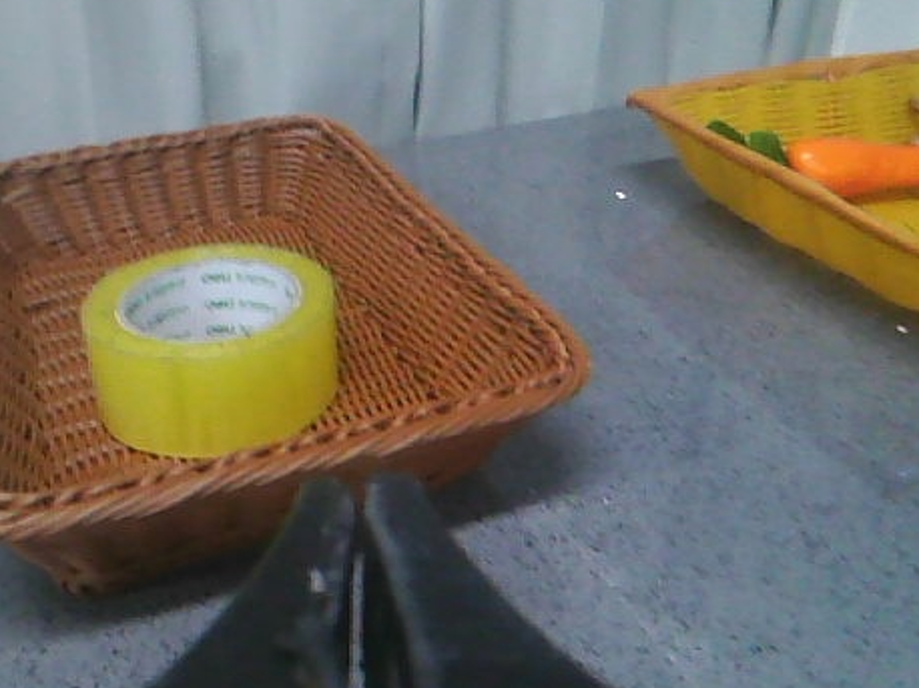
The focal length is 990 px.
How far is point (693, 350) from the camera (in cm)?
50.5
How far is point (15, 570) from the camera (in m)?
0.383
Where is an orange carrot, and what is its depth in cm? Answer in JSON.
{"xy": [851, 165], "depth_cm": 60.4}
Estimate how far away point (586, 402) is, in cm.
46.8
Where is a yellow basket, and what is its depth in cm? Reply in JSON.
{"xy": [917, 249], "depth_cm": 46.4}
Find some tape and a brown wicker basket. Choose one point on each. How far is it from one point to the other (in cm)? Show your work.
Tape: pixel (235, 305), depth ≈ 46.2 cm
Brown wicker basket: pixel (454, 354), depth ≈ 45.1 cm
Gap in the image plane ≈ 10.4 cm
Depth gap = 46.2 − 45.1 = 1.1 cm
Straight-line distance = √(gap in the image plane² + depth gap²) = √(10.4² + 1.1²) = 10.5 cm
